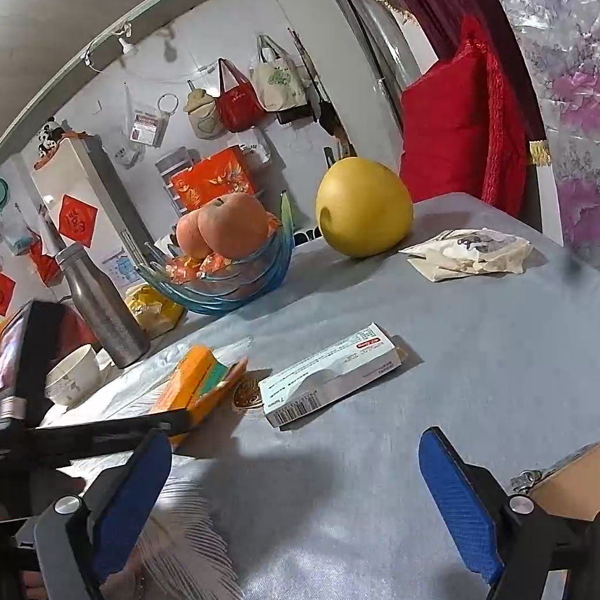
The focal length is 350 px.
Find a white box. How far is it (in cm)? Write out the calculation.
Location: (333, 375)
Edge pixels: (264, 410), (392, 342)
Span in the image = √((392 - 264)² + (410 - 342)²) = 145 px
Physical span ≈ 9.8 cm
Depth = focal length × physical span / span in the image = 350 × 9.8 / 145 = 23.7 cm
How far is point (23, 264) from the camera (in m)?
2.256
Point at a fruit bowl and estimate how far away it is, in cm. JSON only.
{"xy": [226, 286], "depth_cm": 43.3}
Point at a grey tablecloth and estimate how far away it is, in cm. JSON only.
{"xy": [496, 349], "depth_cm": 20.9}
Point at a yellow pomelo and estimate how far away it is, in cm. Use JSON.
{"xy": [364, 214], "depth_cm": 39.2}
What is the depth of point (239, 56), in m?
1.744
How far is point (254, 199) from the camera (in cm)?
38.5
